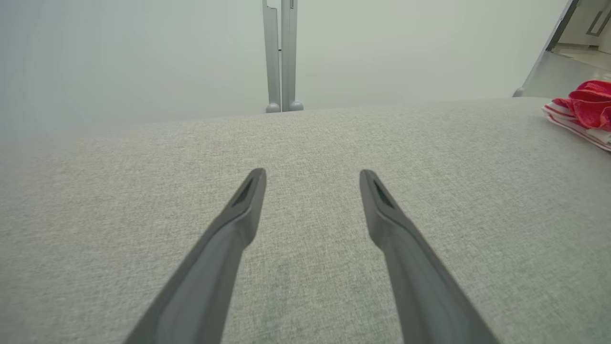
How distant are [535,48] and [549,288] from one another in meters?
1.081

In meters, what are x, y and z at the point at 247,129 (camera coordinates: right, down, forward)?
(-0.071, -0.044, 0.288)

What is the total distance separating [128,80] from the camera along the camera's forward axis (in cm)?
52.2

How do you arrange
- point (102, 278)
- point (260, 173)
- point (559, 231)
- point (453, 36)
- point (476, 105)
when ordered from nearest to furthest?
1. point (260, 173)
2. point (102, 278)
3. point (559, 231)
4. point (476, 105)
5. point (453, 36)

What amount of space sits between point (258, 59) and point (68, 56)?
400 mm

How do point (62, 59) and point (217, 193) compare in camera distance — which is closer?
point (217, 193)

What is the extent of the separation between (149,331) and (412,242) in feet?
0.232

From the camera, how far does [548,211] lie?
191 mm

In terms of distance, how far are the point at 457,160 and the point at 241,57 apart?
52.1 cm

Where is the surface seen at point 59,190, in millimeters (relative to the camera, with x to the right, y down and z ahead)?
(-213, 22, 193)

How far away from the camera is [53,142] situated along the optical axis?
0.861 feet

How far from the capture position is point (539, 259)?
0.156 m

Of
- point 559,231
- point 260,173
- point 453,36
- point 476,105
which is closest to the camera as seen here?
point 260,173

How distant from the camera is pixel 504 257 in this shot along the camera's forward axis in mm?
156

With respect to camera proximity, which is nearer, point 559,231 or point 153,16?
point 559,231

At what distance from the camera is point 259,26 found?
21.20 inches

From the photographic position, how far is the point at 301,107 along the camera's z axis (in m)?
0.691

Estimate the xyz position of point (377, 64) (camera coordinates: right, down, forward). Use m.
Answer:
(0.211, -0.289, 0.671)

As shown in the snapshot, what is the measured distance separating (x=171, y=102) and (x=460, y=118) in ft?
2.030

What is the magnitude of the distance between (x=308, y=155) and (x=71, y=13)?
0.570 m

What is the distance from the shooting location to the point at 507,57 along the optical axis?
79.4cm

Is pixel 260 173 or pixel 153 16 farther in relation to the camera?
pixel 153 16

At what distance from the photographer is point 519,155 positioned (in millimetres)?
256
